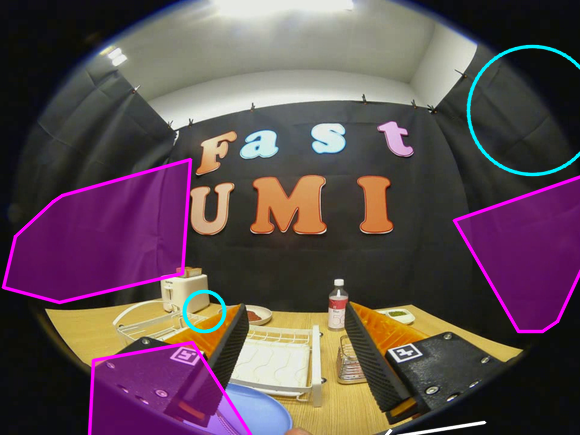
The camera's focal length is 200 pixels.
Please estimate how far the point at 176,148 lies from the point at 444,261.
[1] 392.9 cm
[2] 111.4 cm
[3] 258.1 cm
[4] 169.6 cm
4
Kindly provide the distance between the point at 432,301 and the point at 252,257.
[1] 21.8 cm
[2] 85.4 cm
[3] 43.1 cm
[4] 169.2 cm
2
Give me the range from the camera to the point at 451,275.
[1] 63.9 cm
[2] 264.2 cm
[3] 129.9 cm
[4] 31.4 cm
1
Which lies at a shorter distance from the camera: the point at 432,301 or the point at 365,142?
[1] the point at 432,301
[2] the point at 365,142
1
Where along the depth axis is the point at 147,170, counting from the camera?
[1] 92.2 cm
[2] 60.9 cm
1
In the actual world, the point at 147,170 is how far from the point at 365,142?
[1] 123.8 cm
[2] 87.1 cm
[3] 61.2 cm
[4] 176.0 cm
1
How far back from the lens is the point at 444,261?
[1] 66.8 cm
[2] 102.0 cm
1
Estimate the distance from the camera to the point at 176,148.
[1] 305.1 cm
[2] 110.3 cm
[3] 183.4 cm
2
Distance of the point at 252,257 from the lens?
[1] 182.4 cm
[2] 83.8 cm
2
